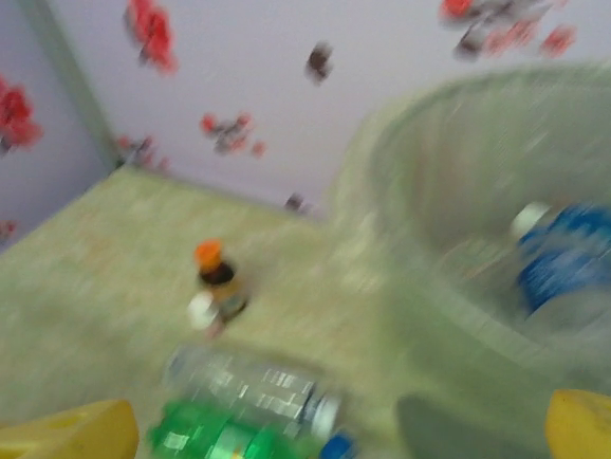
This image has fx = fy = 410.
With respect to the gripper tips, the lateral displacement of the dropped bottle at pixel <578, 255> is 13.7 cm right.
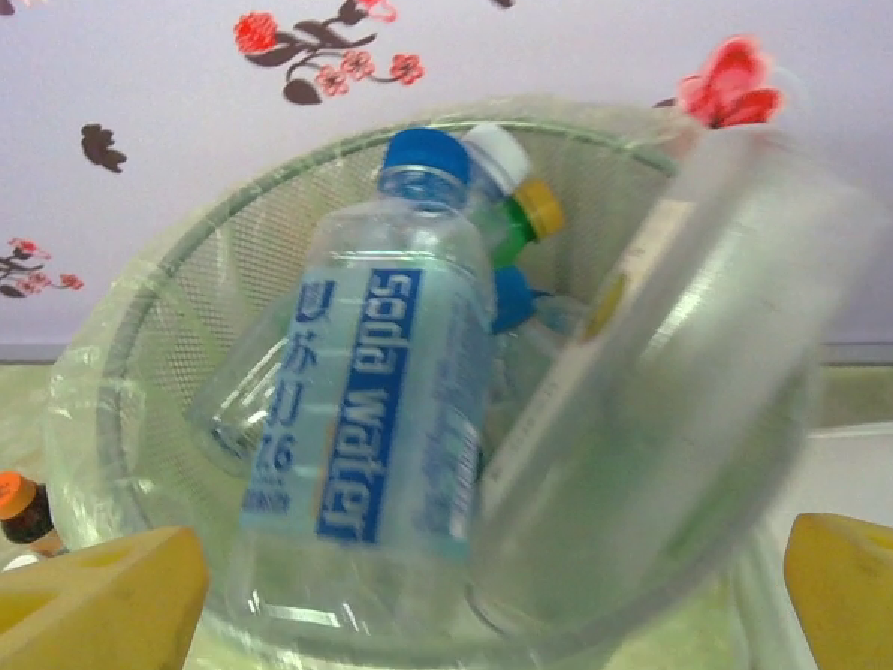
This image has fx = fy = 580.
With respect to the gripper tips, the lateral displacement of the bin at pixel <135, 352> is 13.7 cm left.
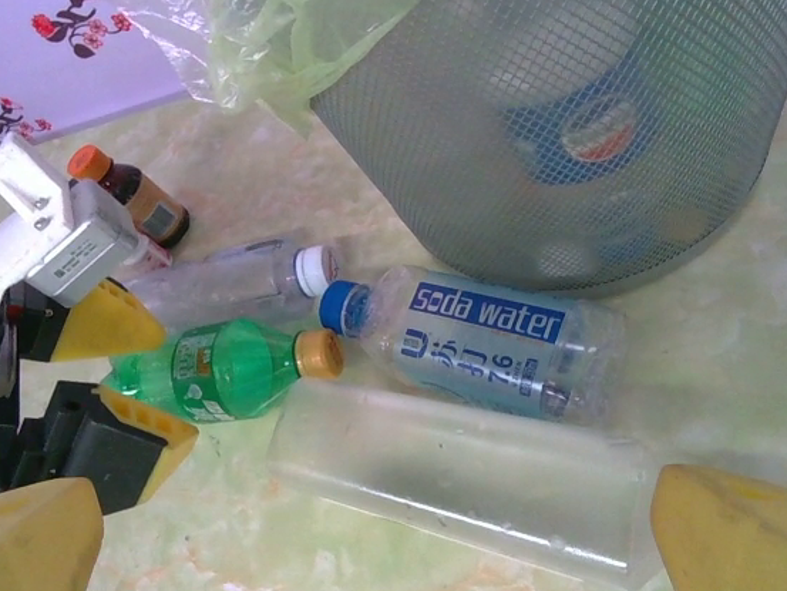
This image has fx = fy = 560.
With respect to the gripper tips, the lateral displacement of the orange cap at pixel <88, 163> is 20.6 cm left.
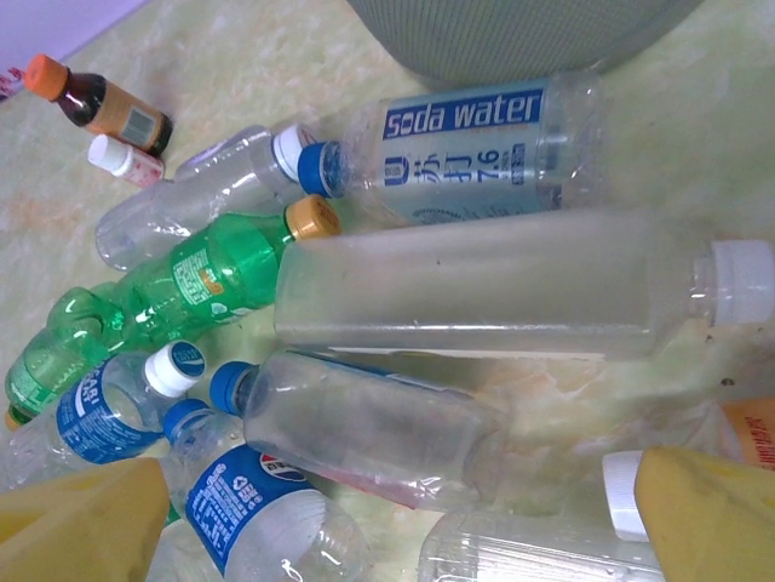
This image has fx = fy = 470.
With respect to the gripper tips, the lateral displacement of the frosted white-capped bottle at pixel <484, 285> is 3.5 cm right.
